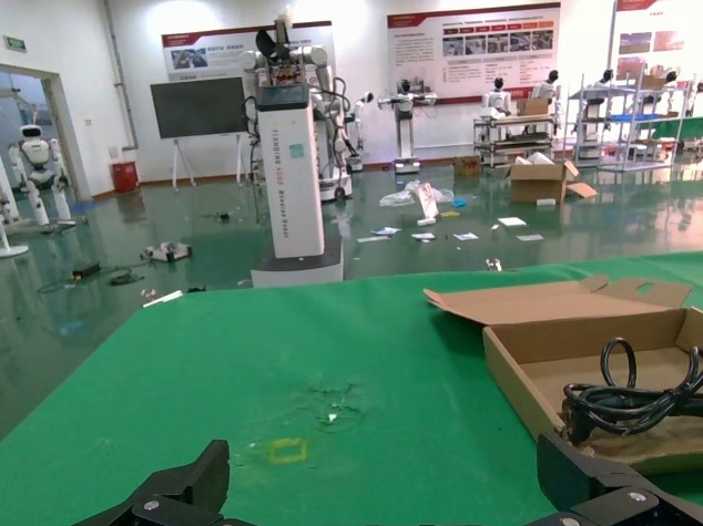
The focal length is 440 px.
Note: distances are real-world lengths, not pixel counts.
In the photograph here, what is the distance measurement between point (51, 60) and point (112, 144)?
4.202 feet

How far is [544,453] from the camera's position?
156 mm

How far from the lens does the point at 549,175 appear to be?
4.328 metres

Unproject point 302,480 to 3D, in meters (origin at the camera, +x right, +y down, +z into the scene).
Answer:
(-0.045, 0.198, 0.395)

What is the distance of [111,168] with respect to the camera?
632.8 cm

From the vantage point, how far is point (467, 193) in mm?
4833

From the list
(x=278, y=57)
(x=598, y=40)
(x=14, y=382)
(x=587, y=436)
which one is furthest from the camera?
(x=598, y=40)

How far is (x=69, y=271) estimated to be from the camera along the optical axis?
3.417 metres

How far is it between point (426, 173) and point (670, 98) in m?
2.970

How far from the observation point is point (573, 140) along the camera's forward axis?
5763 mm

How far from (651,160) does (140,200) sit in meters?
6.629

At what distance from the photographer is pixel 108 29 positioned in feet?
20.155

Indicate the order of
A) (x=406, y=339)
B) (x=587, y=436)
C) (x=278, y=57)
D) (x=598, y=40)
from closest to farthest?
(x=587, y=436), (x=406, y=339), (x=278, y=57), (x=598, y=40)

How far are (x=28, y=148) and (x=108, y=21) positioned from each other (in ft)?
9.598

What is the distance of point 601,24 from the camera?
19.440 ft

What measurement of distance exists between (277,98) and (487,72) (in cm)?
491.3

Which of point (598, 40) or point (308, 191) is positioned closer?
point (308, 191)

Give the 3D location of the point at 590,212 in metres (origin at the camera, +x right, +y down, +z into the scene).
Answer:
(2.147, -0.458, 3.895)

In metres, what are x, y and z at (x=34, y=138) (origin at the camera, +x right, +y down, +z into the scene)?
(-3.255, -1.277, 4.397)

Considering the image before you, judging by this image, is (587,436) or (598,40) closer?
(587,436)

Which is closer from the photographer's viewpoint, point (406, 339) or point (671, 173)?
point (406, 339)

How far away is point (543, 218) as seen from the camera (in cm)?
381.9

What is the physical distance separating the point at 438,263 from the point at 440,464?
104.60 inches
